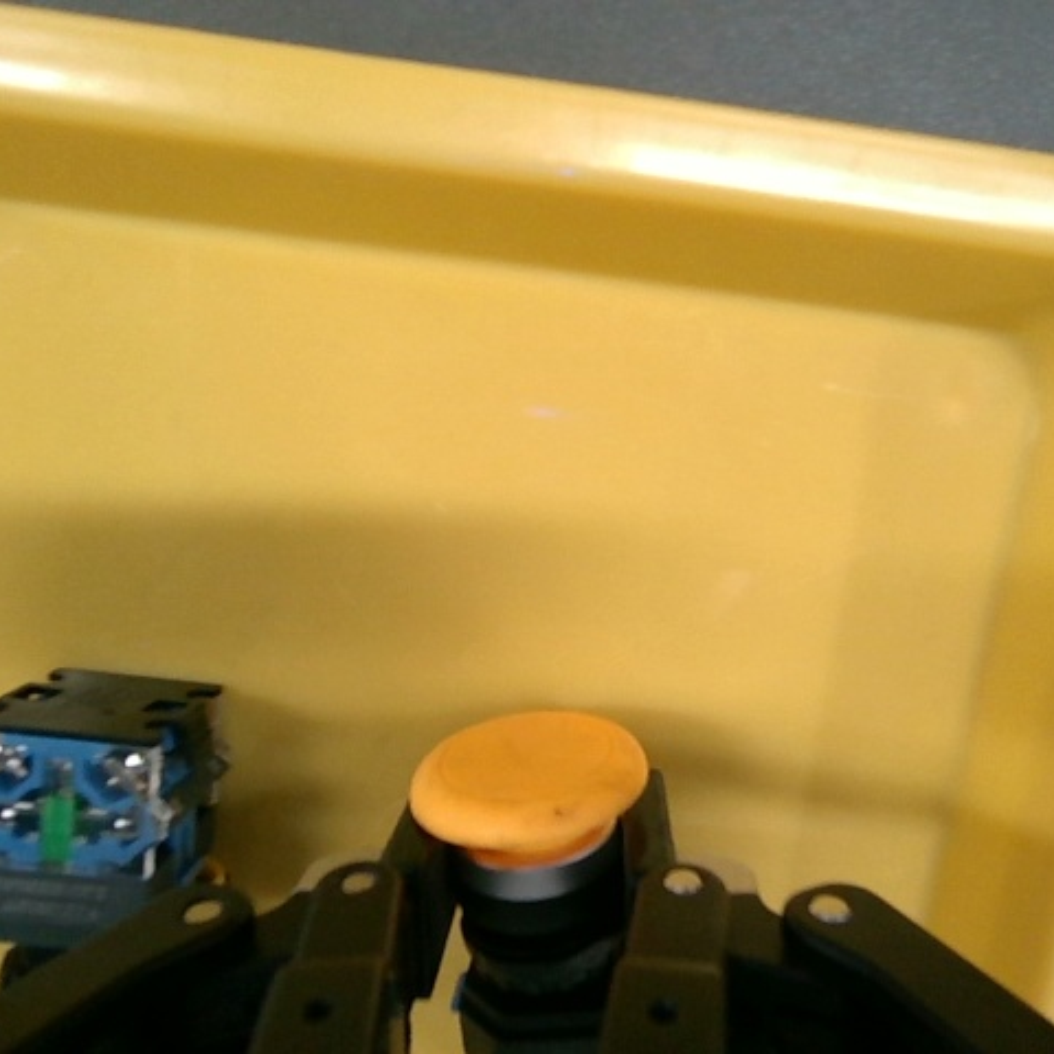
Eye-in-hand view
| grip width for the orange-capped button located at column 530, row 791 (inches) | 1.5 |
